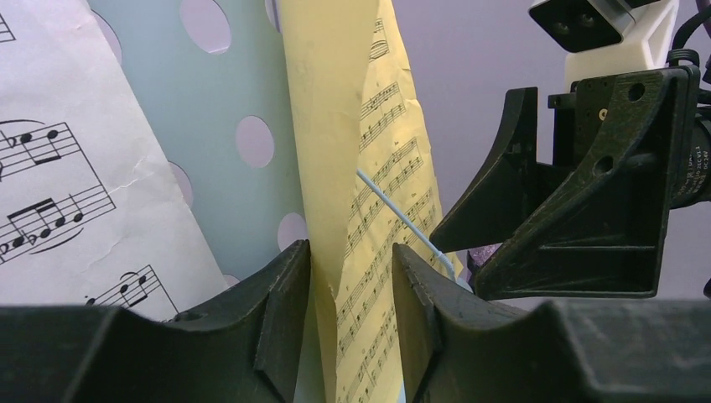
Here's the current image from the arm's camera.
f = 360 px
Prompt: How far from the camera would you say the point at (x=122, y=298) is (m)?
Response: Around 0.091 m.

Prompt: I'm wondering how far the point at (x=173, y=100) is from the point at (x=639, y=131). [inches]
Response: Around 7.1 in.

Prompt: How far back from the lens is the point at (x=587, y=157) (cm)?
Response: Around 16.6 cm.

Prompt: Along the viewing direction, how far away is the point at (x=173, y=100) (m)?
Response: Around 0.112 m.

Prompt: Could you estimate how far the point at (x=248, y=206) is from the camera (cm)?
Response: Around 13.6 cm.

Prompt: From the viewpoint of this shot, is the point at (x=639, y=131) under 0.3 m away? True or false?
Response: True.

